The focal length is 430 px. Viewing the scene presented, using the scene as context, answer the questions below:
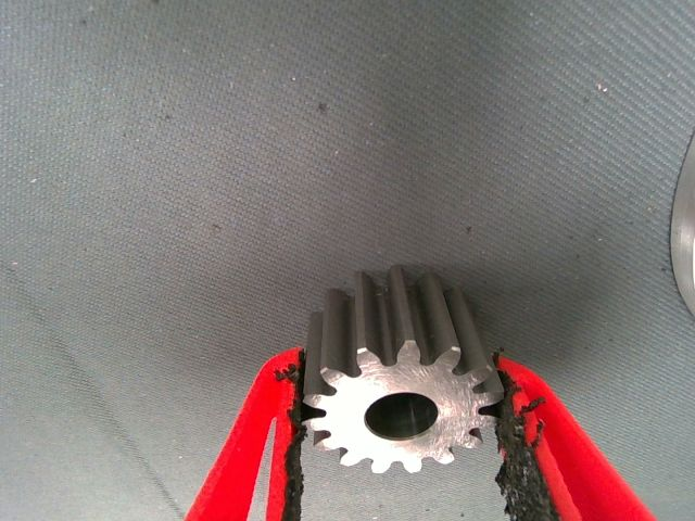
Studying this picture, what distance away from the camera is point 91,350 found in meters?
0.114

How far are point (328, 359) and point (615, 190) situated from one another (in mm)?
71

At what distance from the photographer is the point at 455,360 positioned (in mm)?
78

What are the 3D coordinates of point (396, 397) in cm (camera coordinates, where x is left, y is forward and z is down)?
(-0.9, 9.5, 3.0)

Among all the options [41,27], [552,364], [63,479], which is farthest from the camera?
[63,479]

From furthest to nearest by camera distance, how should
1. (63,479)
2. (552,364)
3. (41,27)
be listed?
(63,479) > (552,364) > (41,27)

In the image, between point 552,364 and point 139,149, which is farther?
point 552,364

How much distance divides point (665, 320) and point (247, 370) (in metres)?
0.115

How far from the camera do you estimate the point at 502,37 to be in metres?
0.075

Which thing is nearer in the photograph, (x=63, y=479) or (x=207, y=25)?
(x=207, y=25)

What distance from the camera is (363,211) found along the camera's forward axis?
0.303ft

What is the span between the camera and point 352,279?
102 mm

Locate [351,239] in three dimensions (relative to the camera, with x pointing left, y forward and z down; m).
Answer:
(0.001, 0.096, -0.006)

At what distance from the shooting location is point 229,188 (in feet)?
0.290

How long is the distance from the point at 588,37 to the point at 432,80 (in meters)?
0.028

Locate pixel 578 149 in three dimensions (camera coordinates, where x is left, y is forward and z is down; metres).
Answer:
(-0.046, 0.086, -0.024)

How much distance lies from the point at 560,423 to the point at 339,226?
0.057 meters

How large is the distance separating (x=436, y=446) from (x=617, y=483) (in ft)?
0.123

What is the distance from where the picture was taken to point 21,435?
0.134 m

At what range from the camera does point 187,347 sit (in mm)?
114

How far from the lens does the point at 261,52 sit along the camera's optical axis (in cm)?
7.5

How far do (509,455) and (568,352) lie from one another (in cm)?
5.2
